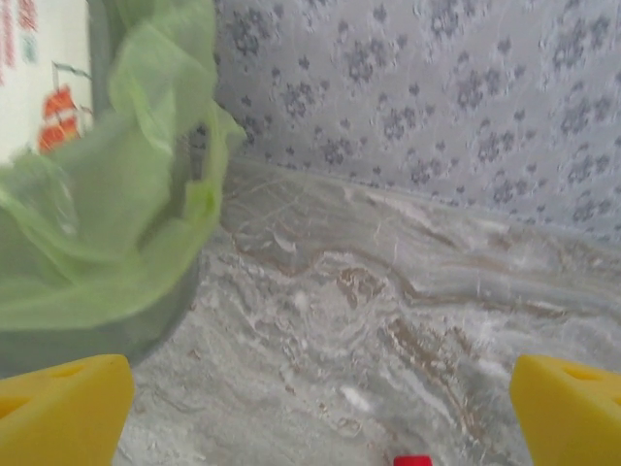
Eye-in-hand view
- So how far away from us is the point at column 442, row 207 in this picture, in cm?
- About 50.7 cm.
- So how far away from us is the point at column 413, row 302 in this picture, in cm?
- About 42.8 cm.
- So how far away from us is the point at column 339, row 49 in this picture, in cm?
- About 36.6 cm.
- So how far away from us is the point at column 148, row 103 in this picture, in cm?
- About 13.2 cm.
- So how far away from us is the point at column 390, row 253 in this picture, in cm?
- About 45.6 cm.
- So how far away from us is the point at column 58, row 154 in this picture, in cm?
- About 11.6 cm.
